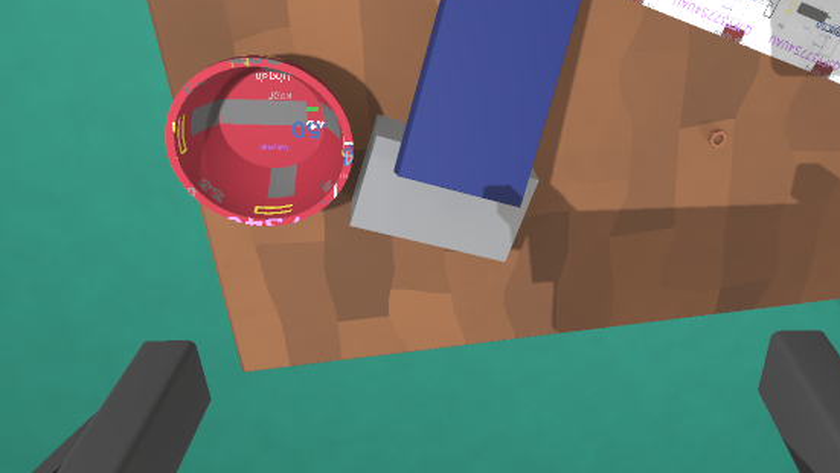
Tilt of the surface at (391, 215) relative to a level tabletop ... 0°
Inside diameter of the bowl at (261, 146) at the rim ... 79 mm
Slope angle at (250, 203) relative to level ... 77°
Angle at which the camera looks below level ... 61°
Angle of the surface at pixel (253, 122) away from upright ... 90°
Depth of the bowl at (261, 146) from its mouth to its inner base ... 37 mm
